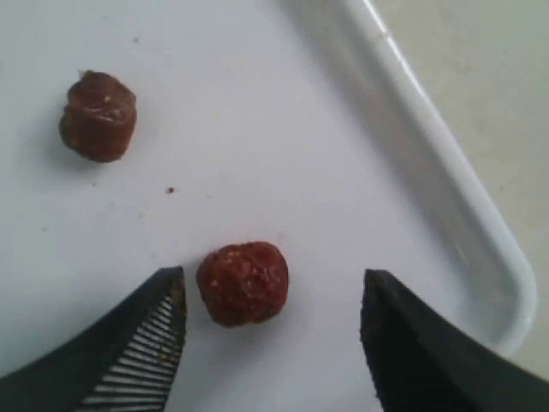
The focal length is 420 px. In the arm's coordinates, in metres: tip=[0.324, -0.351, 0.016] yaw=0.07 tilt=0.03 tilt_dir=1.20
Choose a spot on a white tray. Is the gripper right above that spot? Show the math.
White tray: pixel (296, 135)
Going straight down, the gripper lands at: (277, 277)
Offset right in the image ≈ 0.006 m
Offset up in the image ≈ 0.041 m
Image right, in the arm's axes = (cos(yaw), sin(yaw)) = (cos(0.07), sin(0.07)) = (0.998, 0.070)
Image up, in the arm's axes = (-sin(yaw), cos(yaw)) = (-0.070, 0.998)
Move = offset right · image right + offset up · image up = 0.006 · (0.998, 0.070) + 0.041 · (-0.070, 0.998) = (0.003, 0.041) m
Target = tip + move = (0.324, -0.351) + (0.003, 0.041) = (0.327, -0.310) m
Length of the move = √(0.003² + 0.041²) = 0.041 m
Lined up (within 0.02 m)? 0.041 ≥ 0.02, so no
